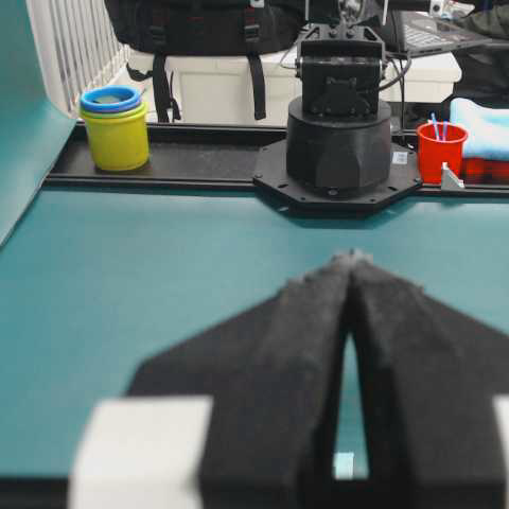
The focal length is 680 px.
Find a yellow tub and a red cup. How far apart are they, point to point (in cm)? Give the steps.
Yellow tub: pixel (115, 133), depth ≈ 87.0 cm
Red cup: pixel (441, 151), depth ≈ 85.1 cm
Gap in the image plane ≈ 41.9 cm
Depth gap = 87.0 − 85.1 = 1.9 cm
Distance = √(gap in the image plane² + depth gap²) = √(41.9² + 1.9²) = 41.9 cm
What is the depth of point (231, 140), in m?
0.998
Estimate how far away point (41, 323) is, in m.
0.611
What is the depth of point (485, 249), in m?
0.739
